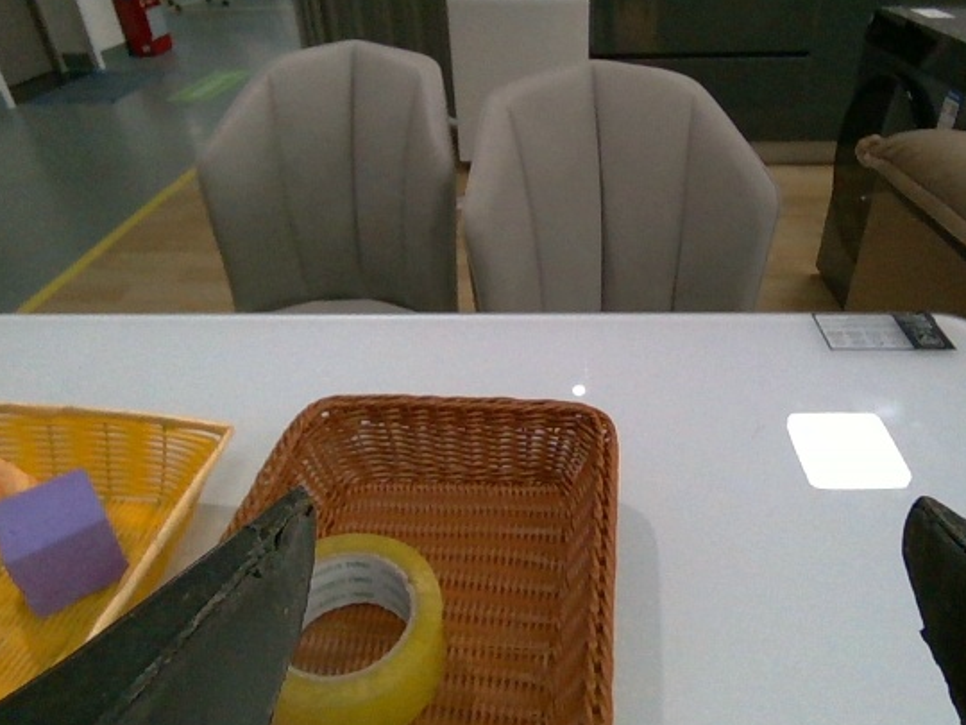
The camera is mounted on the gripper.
In the plane perpendicular to the gripper's axis, the tool must move to align with the tape by 112 mm to the left and 272 mm down.
For the fingertips to be even with the tape, the arm must advance 147 mm.
